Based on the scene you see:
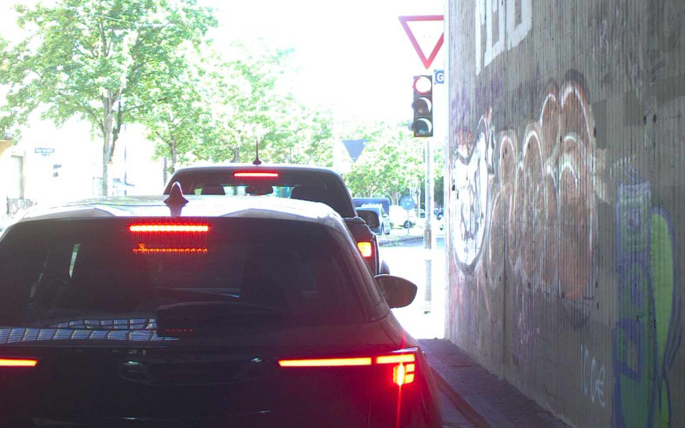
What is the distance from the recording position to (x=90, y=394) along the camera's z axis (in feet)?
14.1

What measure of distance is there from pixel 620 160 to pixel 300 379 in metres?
4.40

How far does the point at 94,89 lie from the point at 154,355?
5018 centimetres

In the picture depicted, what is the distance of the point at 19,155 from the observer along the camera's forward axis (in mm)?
65173

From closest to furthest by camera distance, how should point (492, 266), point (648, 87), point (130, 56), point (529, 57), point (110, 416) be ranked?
point (110, 416)
point (648, 87)
point (529, 57)
point (492, 266)
point (130, 56)

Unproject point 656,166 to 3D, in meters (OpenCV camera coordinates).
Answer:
(1.56, -0.23, 7.49)

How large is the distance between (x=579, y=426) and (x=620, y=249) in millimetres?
1610

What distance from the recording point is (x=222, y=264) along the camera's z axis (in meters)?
4.70

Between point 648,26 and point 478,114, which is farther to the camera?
point 478,114

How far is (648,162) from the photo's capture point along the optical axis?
301 inches

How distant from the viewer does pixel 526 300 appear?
11.5m

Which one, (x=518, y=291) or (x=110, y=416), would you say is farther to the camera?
(x=518, y=291)

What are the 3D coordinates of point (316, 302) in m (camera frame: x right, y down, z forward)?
(-0.08, 0.27, 4.61)

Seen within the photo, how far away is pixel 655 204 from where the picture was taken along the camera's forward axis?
293 inches

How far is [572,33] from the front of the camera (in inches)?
381

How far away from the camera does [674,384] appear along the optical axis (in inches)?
283

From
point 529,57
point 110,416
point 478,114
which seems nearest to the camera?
point 110,416

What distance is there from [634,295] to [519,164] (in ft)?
12.9

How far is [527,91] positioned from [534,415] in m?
2.59

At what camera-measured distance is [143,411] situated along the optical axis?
4223 millimetres

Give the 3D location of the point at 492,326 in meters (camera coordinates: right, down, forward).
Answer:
(1.33, 0.99, 13.28)

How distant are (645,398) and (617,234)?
1.06 meters

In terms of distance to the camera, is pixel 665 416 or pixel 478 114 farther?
pixel 478 114
